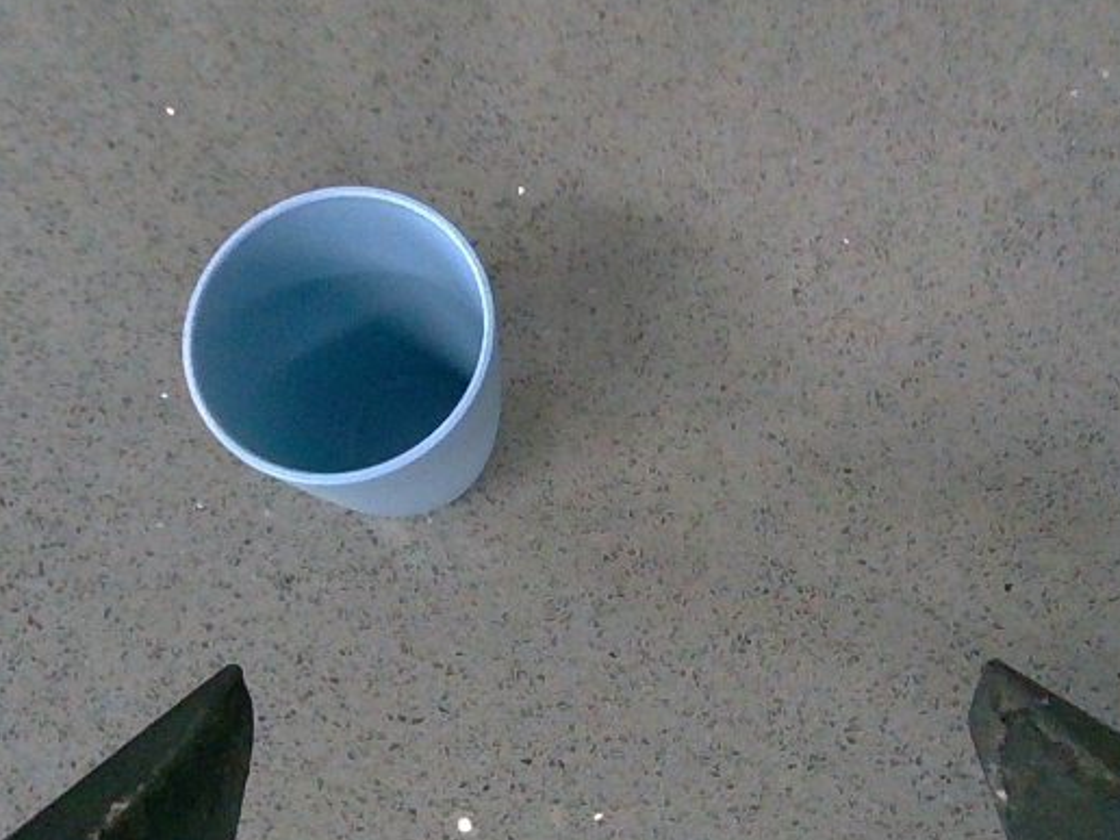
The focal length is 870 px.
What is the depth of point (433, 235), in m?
0.228
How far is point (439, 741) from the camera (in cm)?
28.9
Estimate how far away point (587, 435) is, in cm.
31.4
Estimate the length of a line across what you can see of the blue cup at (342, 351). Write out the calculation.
Real size ≈ 7.8 cm
Endpoints: (183, 351), (498, 351)
Apparent size = 498 − 183 = 315 px
